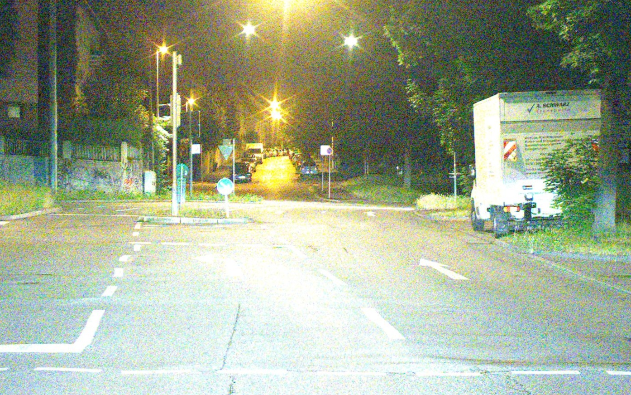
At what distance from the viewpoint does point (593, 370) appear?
11739 millimetres

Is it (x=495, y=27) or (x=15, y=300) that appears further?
(x=495, y=27)

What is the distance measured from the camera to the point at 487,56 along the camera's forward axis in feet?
139

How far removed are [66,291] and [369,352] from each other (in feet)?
21.0

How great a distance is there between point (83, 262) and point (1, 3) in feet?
97.4

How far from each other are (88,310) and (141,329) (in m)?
1.81

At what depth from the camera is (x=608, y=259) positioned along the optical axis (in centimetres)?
2506

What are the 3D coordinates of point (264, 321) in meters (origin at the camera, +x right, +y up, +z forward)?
(-0.51, -1.22, 15.44)

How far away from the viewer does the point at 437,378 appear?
11.4 m

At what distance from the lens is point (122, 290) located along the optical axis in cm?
1838

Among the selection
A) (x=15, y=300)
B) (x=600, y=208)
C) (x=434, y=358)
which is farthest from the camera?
(x=600, y=208)

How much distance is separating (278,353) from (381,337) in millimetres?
1677

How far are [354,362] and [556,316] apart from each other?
175 inches

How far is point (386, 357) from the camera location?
42.0 feet

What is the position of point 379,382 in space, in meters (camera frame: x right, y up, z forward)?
(0.45, -1.32, 11.15)

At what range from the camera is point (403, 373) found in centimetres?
1155

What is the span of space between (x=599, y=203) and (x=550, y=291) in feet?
32.3

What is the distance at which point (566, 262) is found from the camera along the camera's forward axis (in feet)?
82.1

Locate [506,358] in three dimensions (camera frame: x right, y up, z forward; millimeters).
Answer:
(1542, -1292, 12551)

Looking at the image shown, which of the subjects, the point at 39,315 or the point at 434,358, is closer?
the point at 434,358

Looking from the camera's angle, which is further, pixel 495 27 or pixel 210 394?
pixel 495 27

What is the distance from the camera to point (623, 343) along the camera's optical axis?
14245 millimetres

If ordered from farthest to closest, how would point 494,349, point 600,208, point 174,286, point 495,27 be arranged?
1. point 495,27
2. point 600,208
3. point 174,286
4. point 494,349
